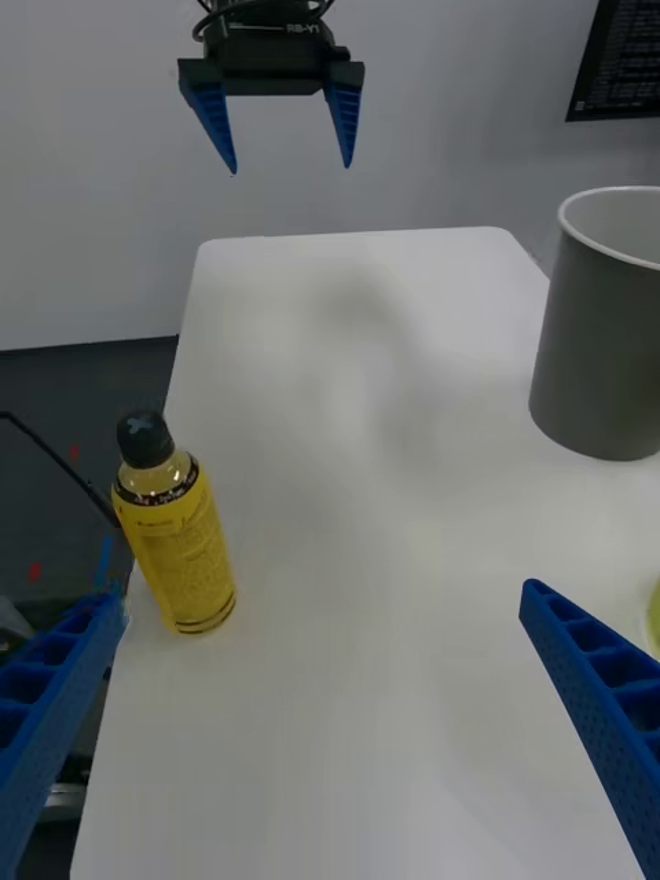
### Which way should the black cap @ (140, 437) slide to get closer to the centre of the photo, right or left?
Right

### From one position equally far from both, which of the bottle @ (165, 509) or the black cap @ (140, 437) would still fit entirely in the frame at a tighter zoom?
The black cap

